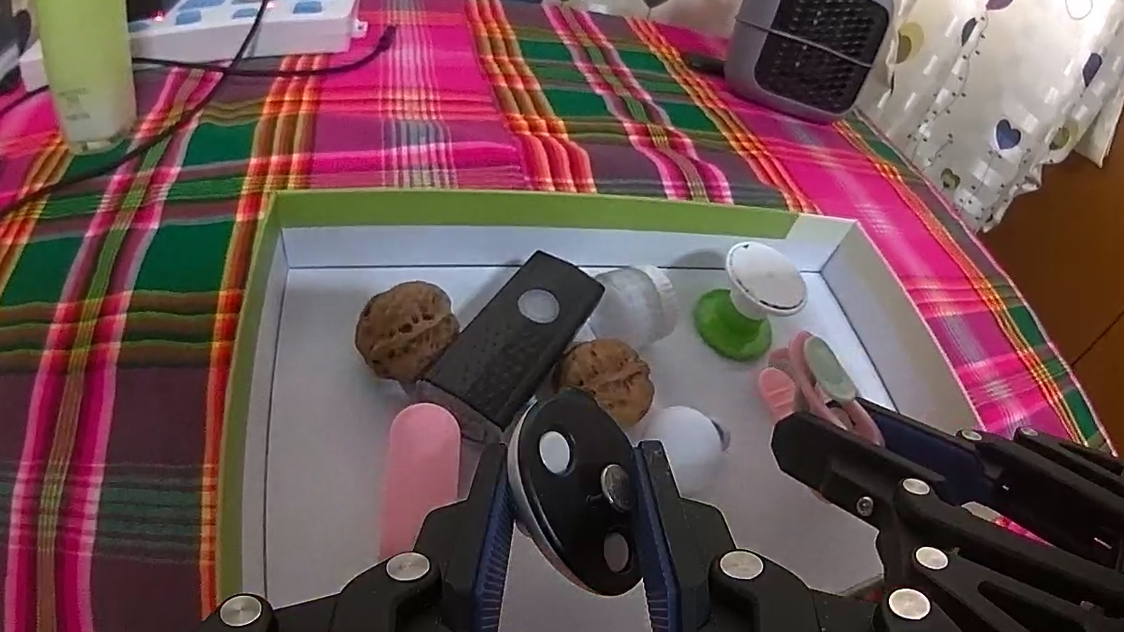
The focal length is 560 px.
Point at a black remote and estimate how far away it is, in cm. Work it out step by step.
Location: (514, 335)
Edge pixels: (474, 315), (550, 375)
Apparent size = √((550 − 474)² + (375 − 315)²) = 97 px
True size ≈ 2.8 cm
Depth = focal length × true size ÷ apparent size = 560 × 2.8 ÷ 97 = 16.2 cm
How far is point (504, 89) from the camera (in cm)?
30.1
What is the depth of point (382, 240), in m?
0.180
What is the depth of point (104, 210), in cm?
17.6
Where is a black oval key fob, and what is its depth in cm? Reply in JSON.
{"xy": [571, 499], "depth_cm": 10.5}
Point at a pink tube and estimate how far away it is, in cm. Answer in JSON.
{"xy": [420, 472], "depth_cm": 12.3}
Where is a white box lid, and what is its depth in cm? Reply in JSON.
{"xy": [272, 335], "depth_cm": 15.6}
